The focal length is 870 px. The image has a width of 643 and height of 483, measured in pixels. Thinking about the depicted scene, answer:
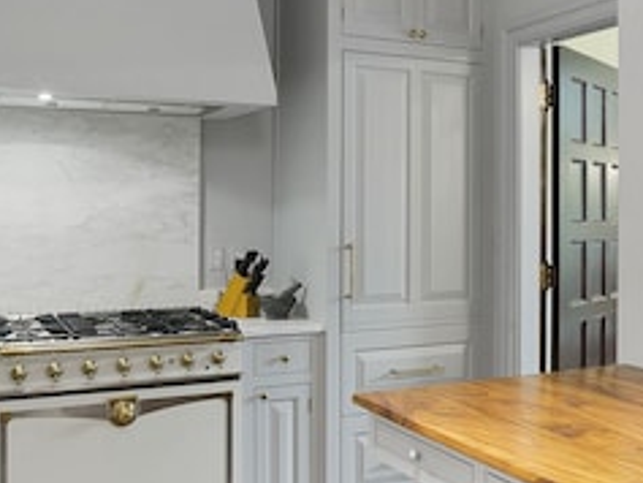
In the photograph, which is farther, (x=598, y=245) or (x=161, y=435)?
(x=598, y=245)

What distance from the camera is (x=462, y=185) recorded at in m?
3.85

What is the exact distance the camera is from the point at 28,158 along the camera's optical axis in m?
3.73

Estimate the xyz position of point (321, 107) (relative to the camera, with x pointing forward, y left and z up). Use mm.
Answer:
(3619, -11, 555)

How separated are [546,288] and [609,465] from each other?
92.5 inches

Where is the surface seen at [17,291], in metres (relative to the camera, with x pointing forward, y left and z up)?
(3.72, 1.23, -0.21)

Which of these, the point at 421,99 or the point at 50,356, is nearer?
the point at 50,356

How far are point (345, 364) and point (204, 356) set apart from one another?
608 millimetres

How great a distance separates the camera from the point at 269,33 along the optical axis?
4111mm

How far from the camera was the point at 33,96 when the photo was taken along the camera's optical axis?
322 cm

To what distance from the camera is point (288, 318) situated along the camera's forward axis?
12.4 feet

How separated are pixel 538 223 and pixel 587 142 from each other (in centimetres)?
51

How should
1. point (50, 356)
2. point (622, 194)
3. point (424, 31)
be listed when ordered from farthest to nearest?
point (424, 31), point (50, 356), point (622, 194)

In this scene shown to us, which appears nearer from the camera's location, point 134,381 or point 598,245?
point 134,381

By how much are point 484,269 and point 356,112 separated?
3.06 feet

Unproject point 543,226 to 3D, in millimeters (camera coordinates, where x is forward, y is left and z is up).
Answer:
(3840, -1008, 66)

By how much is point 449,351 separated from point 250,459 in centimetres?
98

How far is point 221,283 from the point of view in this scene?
4.04m

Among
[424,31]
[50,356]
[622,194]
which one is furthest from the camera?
[424,31]

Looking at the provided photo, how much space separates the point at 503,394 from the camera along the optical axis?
2164 mm

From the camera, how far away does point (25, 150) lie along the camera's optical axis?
12.2 ft

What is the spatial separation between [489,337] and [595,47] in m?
1.58

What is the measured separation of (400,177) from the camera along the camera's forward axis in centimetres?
373
